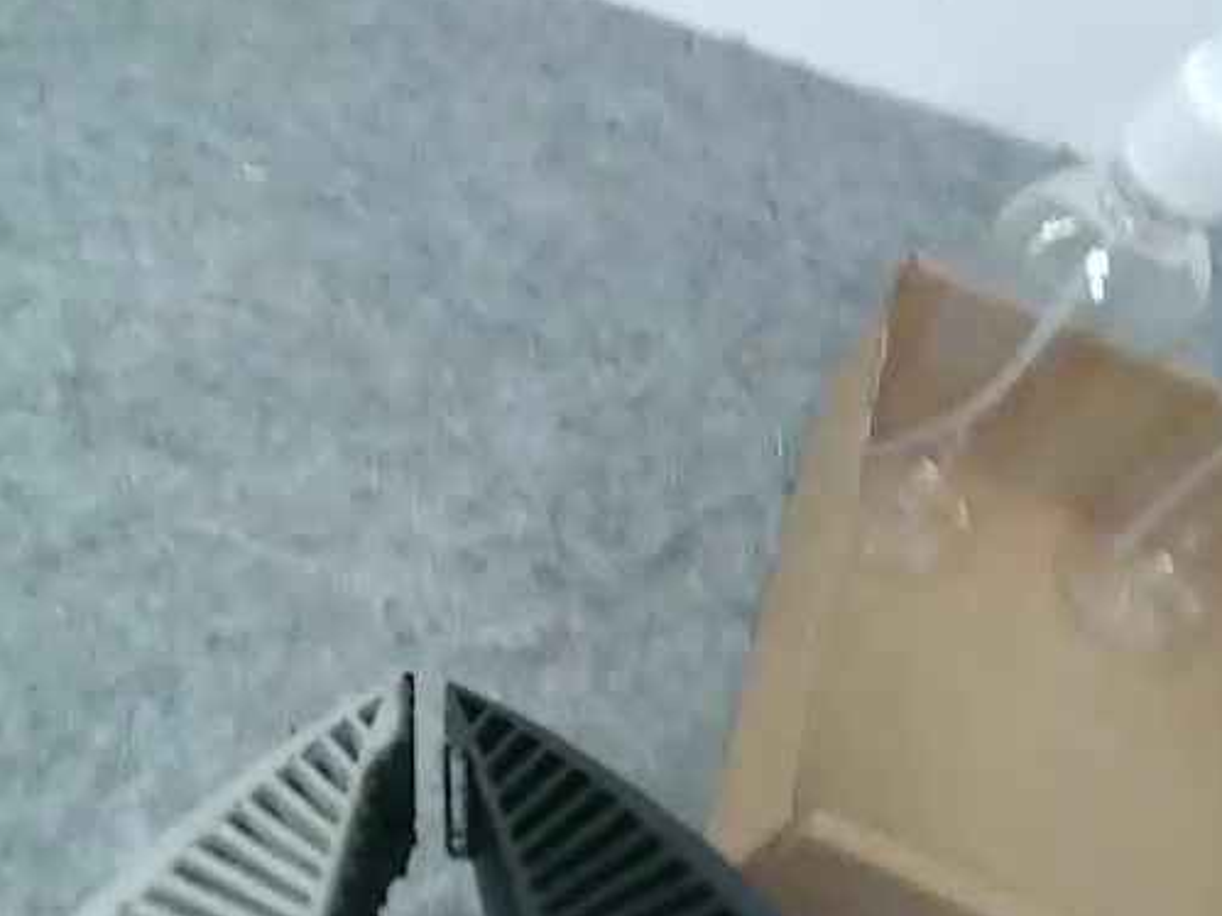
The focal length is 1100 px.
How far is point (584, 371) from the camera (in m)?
0.29
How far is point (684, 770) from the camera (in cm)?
23.2
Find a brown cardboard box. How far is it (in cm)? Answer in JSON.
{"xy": [1054, 838], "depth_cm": 24.2}
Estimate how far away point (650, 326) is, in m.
0.31
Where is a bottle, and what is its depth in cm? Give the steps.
Pixel: (1098, 246)
Edge pixels: (1033, 183), (1181, 340)
Size in the image = √((1181 - 1033)² + (340 - 183)²) = 216 px
Actual size ≈ 4.4 cm
Distance from the camera = focal length · actual size / size in the image = 1100 · 4.4 / 216 = 22.4 cm
